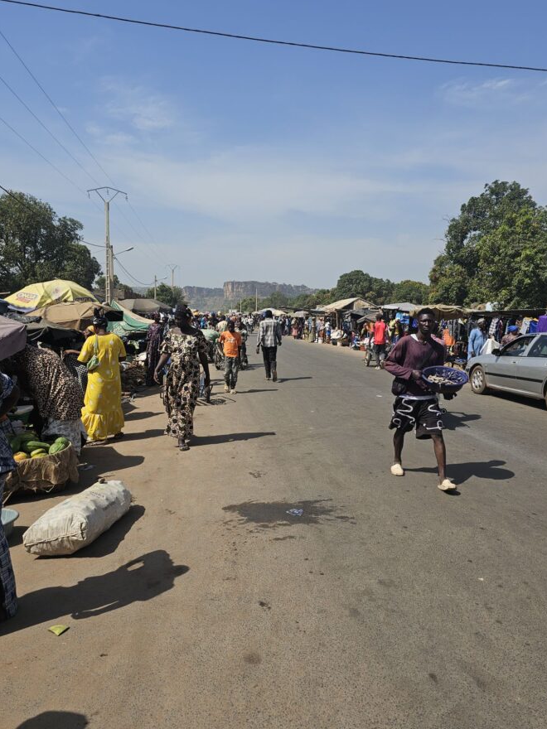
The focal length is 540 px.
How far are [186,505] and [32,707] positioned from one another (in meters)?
2.79

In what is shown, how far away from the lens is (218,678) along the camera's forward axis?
266cm

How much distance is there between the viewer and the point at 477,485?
19.0 feet

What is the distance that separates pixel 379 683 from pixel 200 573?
159 cm

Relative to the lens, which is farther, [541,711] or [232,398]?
[232,398]

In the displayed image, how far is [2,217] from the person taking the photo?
154 ft

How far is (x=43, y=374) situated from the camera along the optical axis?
6.67 m

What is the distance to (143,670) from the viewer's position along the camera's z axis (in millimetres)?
2736

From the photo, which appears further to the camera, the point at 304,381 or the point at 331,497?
the point at 304,381

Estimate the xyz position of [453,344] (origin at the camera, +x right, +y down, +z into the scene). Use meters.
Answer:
(8.09, -0.89, 24.38)

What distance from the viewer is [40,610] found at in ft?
11.1

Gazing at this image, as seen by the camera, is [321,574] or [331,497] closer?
[321,574]

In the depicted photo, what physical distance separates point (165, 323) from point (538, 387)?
9.02 m

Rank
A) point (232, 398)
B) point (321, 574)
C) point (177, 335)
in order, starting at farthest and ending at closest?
point (232, 398) → point (177, 335) → point (321, 574)

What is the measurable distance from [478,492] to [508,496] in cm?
28

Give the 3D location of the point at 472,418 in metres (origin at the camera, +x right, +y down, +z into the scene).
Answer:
(3.63, 1.00, 9.83)

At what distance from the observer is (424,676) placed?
8.79ft

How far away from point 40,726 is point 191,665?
0.75 m

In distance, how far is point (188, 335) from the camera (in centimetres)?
756

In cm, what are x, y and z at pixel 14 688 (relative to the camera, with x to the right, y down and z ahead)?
(-130, 163, 262)

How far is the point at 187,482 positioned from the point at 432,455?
3250 mm

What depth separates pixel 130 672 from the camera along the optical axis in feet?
8.93

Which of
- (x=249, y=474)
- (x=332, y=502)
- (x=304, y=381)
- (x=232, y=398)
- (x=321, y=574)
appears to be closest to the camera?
(x=321, y=574)
